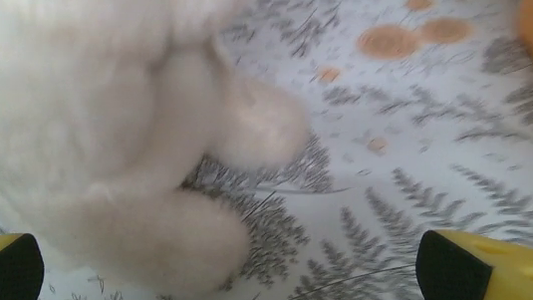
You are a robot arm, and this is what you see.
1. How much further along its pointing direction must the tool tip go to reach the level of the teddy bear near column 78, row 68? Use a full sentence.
The remaining forward travel before the fingers are even with the teddy bear near column 78, row 68 is 1.8 cm.
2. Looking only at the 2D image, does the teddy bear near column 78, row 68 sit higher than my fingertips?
Yes.
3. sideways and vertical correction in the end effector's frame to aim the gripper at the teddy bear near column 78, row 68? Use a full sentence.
To center the teddy bear near column 78, row 68 on the tool axis, the gripper moves 3.6 cm to the left and 4.0 cm up.
